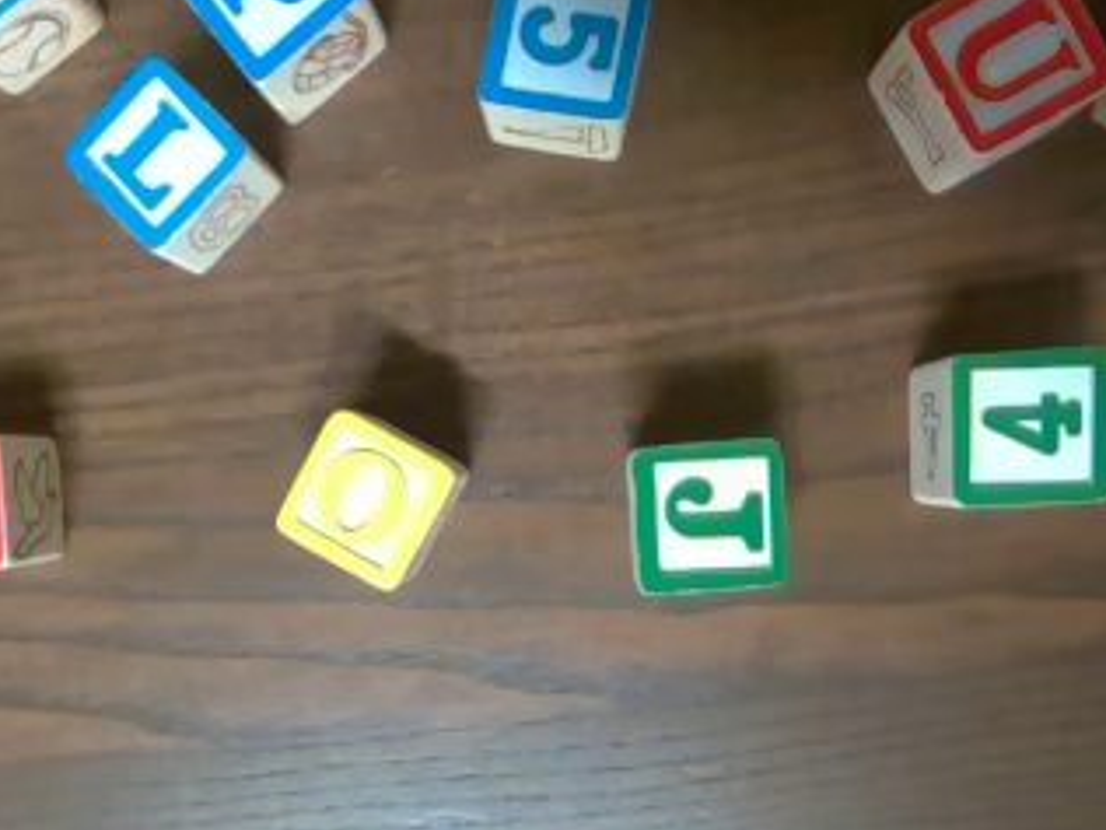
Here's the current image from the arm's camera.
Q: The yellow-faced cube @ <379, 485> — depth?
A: 9.4 inches.
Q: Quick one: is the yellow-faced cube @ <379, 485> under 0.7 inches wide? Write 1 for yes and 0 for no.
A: 0
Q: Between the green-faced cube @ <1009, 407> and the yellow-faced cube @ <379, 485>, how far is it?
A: 5.0 inches.
